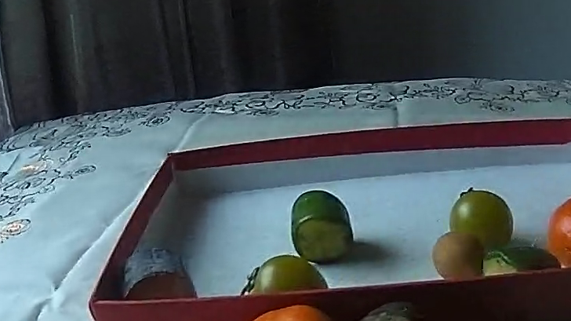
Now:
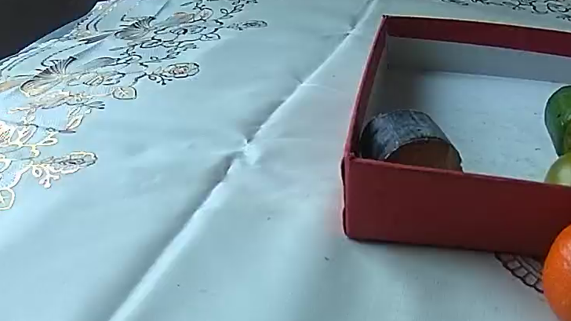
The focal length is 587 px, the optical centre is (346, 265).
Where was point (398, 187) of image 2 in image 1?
[133, 317]
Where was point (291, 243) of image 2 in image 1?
out of view
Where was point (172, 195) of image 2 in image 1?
out of view
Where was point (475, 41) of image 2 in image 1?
[251, 159]
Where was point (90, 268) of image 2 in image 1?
out of view
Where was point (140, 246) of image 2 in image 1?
out of view
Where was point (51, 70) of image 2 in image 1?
out of view
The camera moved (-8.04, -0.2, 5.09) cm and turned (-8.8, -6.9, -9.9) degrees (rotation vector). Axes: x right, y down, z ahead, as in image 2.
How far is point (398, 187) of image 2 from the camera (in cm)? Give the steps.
In image 1: (133, 317)
Lens distortion: too large to triangulate
Depth ≈ 20.0 cm
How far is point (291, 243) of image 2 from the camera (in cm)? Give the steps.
In image 1: out of view, so can't triangulate
Depth ≈ 21.7 cm
